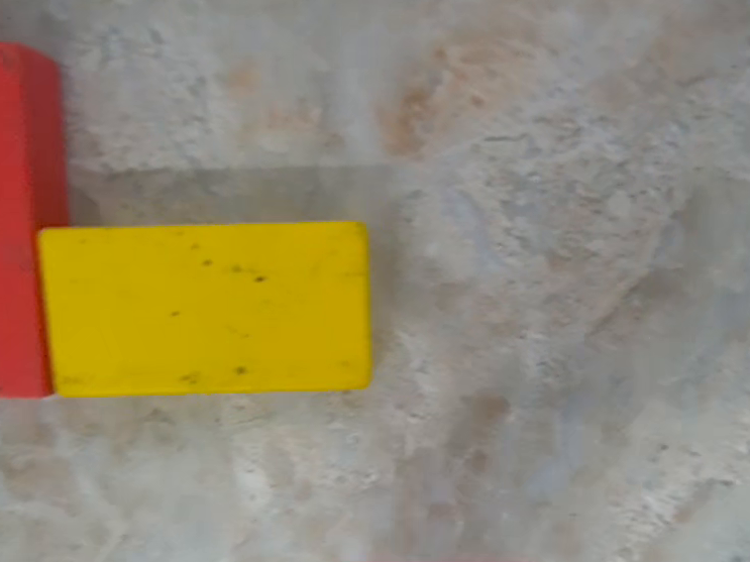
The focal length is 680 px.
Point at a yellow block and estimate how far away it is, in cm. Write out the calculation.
Position in the image: (221, 305)
Edges: (46, 313), (368, 305)
Span in pixels = sqrt((368 - 46)^2 + (313 - 305)^2) = 322 px
Actual span: about 6.1 cm
Depth = focal length * actual span / span in pixels = 680 * 6.1 / 322 = 12.9 cm
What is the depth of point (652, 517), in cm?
15.6
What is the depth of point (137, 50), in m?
0.136
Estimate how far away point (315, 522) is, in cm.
15.3
